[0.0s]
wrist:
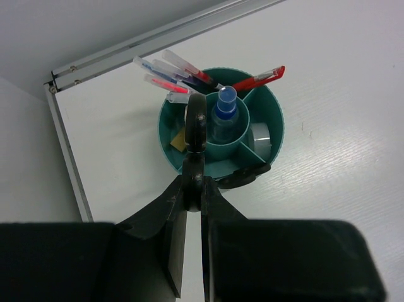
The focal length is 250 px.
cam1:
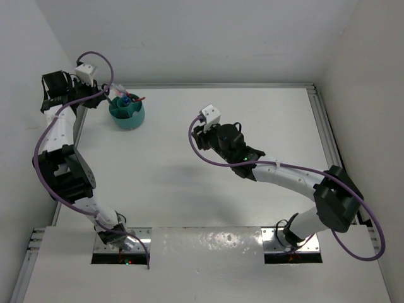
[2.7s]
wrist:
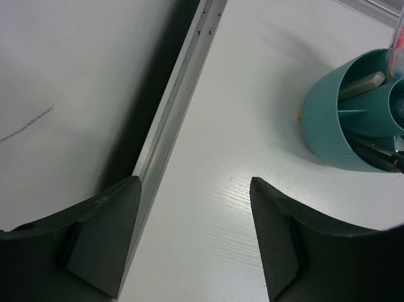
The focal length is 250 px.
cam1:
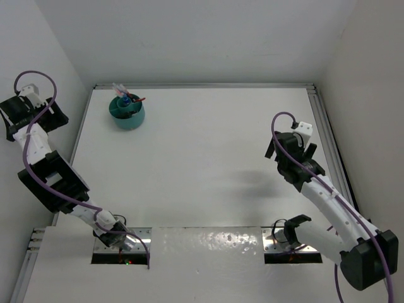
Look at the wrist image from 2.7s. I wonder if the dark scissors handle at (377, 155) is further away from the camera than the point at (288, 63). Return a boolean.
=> False
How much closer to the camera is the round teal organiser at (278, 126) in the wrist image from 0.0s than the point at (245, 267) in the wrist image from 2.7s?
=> 51 millimeters.
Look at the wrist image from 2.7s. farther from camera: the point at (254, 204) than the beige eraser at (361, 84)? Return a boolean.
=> False
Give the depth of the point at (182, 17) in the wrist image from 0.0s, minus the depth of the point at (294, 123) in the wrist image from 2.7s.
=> 90 millimeters.
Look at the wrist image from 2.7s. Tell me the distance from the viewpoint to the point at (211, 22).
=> 368 millimeters.
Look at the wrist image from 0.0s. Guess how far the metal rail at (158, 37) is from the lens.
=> 441 millimeters.
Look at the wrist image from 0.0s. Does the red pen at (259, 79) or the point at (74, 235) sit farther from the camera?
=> The red pen at (259, 79).
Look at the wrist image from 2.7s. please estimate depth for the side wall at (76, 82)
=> 330 millimeters.
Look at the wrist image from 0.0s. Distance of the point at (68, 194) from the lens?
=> 464 millimeters.
